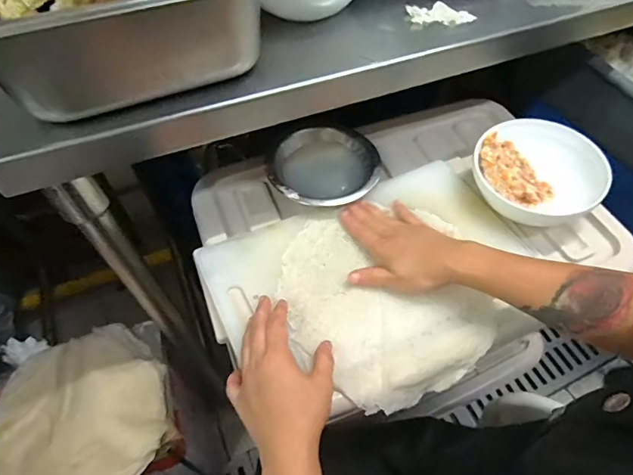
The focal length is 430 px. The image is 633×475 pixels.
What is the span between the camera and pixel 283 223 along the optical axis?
0.549 meters

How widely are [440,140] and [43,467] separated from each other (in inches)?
29.25

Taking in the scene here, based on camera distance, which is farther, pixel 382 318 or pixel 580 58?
pixel 580 58

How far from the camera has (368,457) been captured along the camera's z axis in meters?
0.538

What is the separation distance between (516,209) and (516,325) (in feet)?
0.461

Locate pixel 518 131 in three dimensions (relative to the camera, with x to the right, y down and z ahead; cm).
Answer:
(28.0, -14.6, 57.3)

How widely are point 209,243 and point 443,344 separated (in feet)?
1.007

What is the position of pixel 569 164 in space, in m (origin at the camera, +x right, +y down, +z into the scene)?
(0.345, -0.099, 0.556)

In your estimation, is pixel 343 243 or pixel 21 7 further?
pixel 343 243

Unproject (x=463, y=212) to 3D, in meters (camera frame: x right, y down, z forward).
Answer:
(0.200, -0.033, 0.566)

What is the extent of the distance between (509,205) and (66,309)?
1.190 metres

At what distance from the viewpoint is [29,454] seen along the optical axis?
25.13 inches

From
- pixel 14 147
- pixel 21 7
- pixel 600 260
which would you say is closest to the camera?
pixel 21 7

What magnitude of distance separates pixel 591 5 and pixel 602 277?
39.8 cm

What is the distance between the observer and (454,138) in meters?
0.674

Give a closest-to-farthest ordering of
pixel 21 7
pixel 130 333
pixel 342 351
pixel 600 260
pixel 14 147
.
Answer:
1. pixel 21 7
2. pixel 14 147
3. pixel 342 351
4. pixel 600 260
5. pixel 130 333

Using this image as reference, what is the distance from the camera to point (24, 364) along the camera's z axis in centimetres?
72.3

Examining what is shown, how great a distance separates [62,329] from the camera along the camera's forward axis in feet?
3.984

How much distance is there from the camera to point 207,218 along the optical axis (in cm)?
57.7

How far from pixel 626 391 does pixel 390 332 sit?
0.254m

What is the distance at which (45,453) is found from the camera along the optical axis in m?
0.635

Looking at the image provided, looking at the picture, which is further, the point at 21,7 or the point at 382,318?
the point at 382,318

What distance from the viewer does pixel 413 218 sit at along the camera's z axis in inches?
21.04
